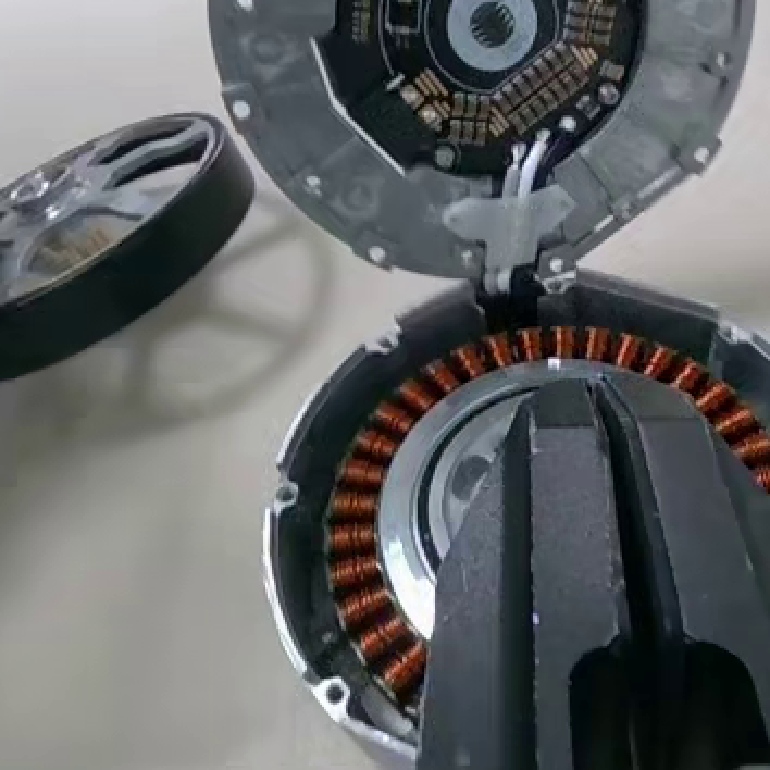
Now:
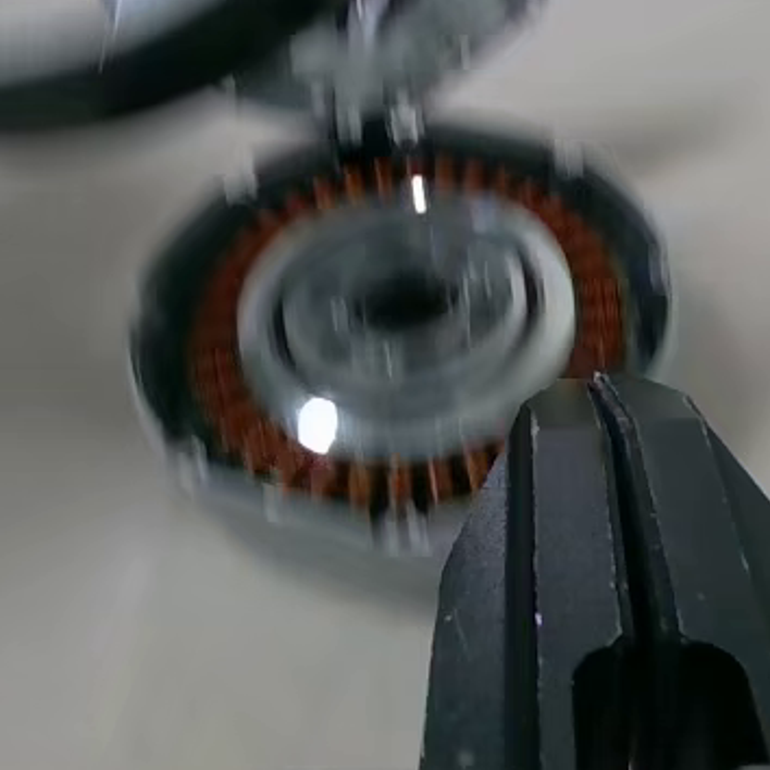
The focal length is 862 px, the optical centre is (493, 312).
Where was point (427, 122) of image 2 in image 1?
[581, 282]
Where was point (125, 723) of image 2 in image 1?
out of view
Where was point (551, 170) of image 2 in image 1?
[716, 347]
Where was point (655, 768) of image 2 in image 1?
on the gripper
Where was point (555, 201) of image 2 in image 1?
[721, 385]
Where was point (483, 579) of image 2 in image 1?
on the gripper
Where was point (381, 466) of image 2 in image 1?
hidden
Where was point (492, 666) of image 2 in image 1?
on the gripper
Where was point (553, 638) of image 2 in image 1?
on the gripper
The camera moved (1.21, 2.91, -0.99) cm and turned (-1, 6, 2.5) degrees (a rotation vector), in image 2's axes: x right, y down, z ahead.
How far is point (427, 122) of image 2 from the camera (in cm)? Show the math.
In image 1: (581, 282)
Lens distortion: small
With the camera's turn undone = (581, 282) rotated by (1, -6, -2.5) degrees = (489, 265)
Disparity in y = 265 - 122 = 143 px
Pixels from centre = 265 - 312 = -47 px
Depth = (focal length × move down - pixels from centre × move ahead) / disparity = (862 × 2.91 - (-47) × (-0.99)) / 143 = (2508.42 - 46.53) / 143 = 2461.89 / 143 = 17.2 cm
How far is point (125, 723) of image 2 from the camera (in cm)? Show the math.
In image 1: out of view, so can't triangulate
Depth ≈ 12.8 cm
